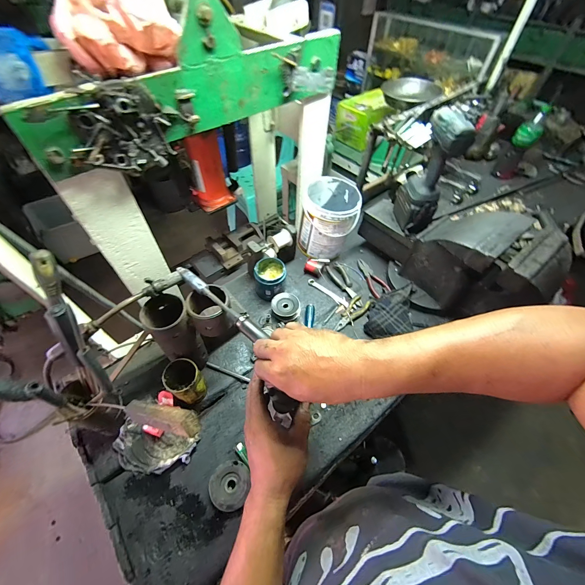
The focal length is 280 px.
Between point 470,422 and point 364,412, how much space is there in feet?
3.549

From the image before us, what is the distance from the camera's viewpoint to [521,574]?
19.4 cm

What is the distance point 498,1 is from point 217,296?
2646mm

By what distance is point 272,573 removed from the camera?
31.4 cm

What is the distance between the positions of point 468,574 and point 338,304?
0.680 m

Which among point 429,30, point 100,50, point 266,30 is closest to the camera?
point 100,50

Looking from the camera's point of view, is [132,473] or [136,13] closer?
[136,13]

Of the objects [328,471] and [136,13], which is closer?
[136,13]

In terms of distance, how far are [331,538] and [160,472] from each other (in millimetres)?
418

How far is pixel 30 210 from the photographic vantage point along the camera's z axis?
199.6 centimetres

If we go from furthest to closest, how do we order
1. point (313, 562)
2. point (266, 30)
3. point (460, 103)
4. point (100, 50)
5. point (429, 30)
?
point (429, 30) > point (460, 103) > point (266, 30) > point (100, 50) > point (313, 562)

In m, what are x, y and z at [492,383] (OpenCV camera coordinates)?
(0.196, 0.091, 0.277)

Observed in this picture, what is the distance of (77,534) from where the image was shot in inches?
44.65

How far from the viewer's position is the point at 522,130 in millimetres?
1149

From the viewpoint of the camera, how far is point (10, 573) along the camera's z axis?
1.016 m

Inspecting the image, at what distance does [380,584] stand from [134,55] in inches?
34.18

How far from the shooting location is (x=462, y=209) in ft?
3.788

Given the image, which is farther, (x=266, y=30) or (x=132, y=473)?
(x=266, y=30)

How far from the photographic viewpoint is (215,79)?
606 millimetres

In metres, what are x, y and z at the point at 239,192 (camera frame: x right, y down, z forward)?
(-0.262, -0.483, 1.363)

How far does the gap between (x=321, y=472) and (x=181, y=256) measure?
2.267m

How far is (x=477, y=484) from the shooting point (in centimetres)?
138.1

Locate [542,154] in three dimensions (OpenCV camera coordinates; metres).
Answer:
(1.187, -0.652, 1.377)
